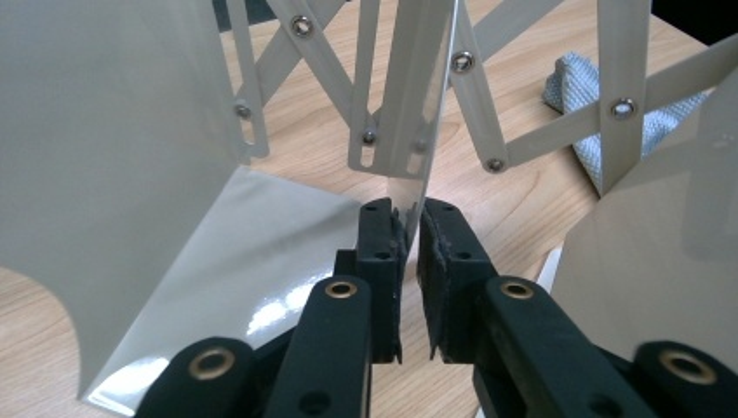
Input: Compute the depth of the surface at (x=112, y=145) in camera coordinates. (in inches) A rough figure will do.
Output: 5 in
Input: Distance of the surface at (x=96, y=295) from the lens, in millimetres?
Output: 151 mm
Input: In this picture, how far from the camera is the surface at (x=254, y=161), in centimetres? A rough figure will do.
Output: 24 cm
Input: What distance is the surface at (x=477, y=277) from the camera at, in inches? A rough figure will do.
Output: 3 in
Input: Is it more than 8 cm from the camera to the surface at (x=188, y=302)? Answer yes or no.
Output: yes
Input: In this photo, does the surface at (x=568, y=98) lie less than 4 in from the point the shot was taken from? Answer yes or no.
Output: no
